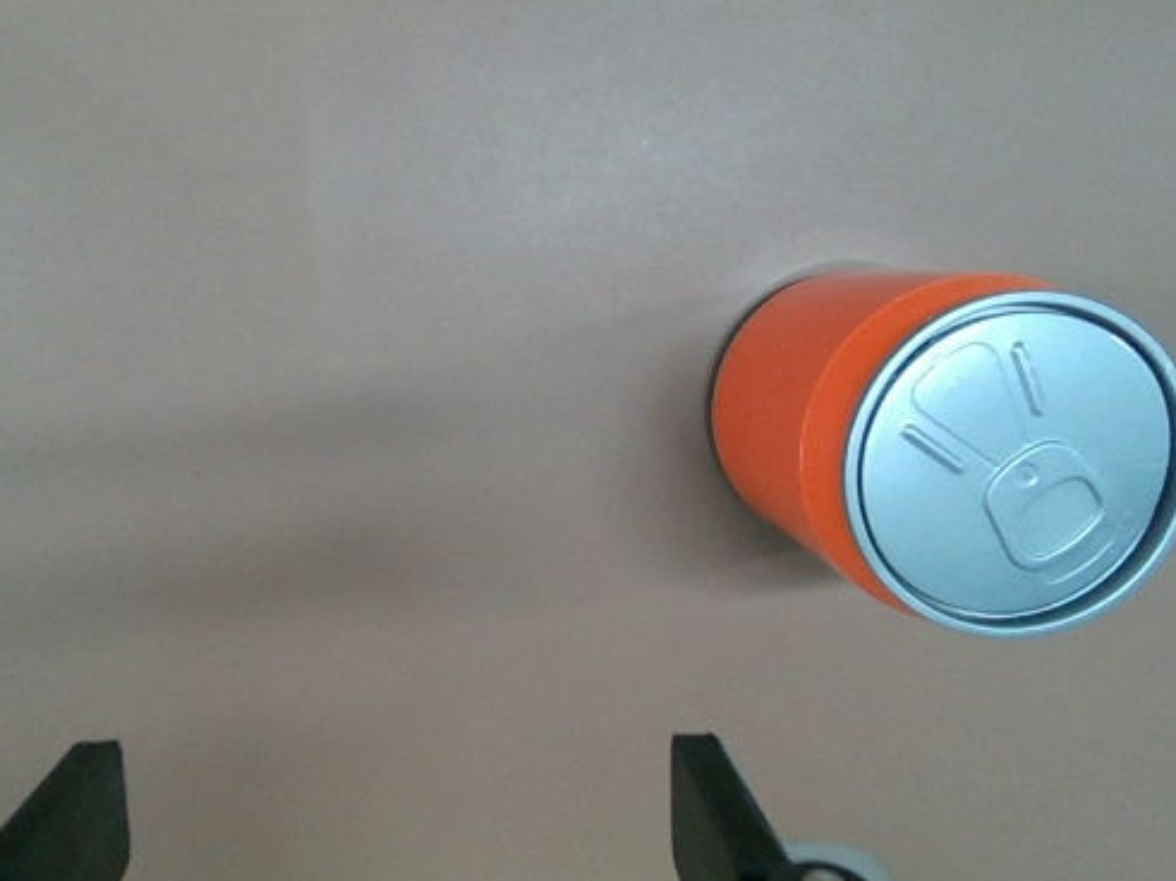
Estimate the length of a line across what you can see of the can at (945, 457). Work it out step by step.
Actual size ~ 16.8 cm
Opposite edges: (890, 604), (1015, 275)
Apparent size = sqrt((1015 - 890)**2 + (604 - 275)**2) = 352 px
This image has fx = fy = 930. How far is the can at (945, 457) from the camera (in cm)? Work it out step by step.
Distance from the camera = focal length * actual size / apparent size = 930 * 16.8 / 352 = 44.4 cm
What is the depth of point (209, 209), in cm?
60.9
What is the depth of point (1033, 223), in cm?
61.1
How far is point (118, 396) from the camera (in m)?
0.628
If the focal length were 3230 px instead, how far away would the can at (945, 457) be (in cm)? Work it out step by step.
Distance from the camera = focal length * actual size / apparent size = 3230 * 16.8 / 352 = 154.2 cm
